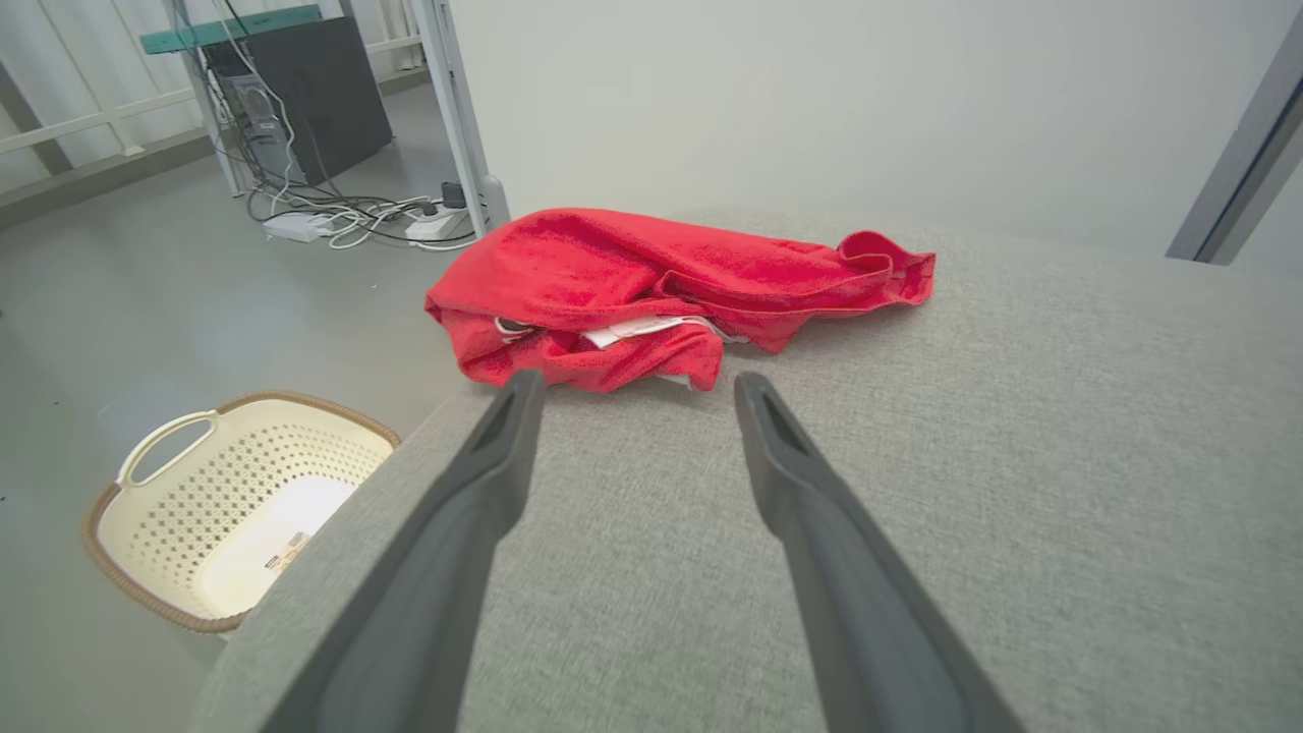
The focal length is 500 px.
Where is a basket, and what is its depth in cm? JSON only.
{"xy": [220, 500], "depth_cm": 60.2}
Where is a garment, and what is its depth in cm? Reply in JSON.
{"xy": [661, 290], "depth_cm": 25.7}
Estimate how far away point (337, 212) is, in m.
1.607
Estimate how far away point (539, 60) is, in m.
0.754
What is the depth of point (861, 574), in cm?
6.2
